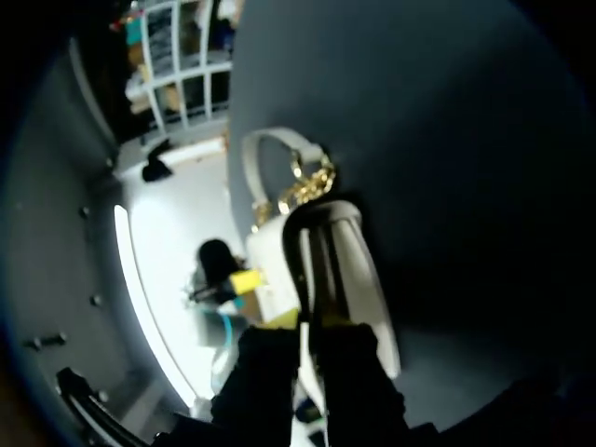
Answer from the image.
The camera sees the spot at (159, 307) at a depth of 83.6 inches.
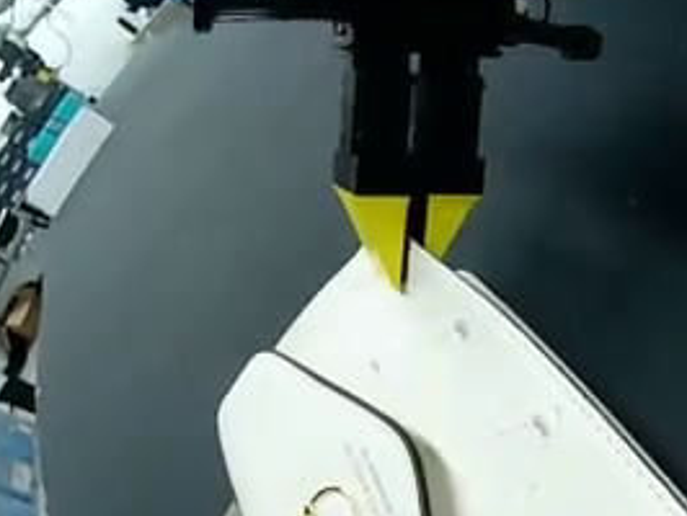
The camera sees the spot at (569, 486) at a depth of 4.6 inches.
